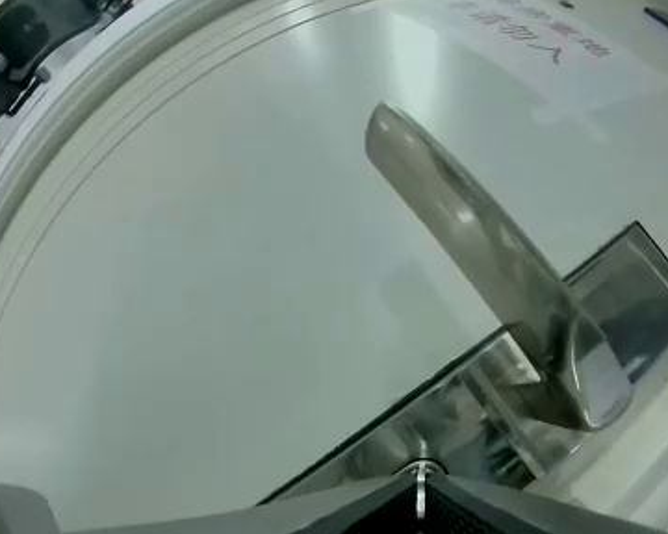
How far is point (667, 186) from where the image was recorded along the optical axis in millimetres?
118

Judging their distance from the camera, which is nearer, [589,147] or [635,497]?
[635,497]

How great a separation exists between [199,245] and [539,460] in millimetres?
242

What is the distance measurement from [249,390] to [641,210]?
0.274 metres

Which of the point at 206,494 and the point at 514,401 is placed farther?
the point at 206,494

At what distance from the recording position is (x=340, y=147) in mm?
204

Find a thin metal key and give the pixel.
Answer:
(420, 477)

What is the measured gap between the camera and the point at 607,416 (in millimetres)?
46

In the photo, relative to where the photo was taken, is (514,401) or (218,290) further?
(218,290)

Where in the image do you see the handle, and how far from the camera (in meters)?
(475, 247), 0.078 meters

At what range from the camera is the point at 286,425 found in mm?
133

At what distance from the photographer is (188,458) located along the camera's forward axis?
14.4 centimetres

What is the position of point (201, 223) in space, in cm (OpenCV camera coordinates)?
(-9.7, -3.4, 21.4)

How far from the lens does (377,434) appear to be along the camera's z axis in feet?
0.372

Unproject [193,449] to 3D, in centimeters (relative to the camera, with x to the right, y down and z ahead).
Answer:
(-9.1, 10.1, 14.5)

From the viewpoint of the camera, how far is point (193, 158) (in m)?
0.255

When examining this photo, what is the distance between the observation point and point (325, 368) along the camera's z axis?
139mm

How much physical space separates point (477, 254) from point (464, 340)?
0.063 metres

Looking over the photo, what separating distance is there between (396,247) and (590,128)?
18.8cm
